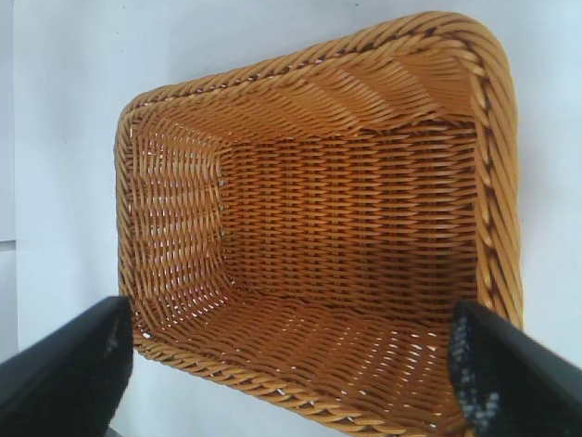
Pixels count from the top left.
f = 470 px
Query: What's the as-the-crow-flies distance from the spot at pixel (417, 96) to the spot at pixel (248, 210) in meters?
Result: 0.170 m
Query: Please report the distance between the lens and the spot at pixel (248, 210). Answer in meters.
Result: 0.378 m
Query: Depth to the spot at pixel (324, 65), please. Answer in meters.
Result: 0.228 m
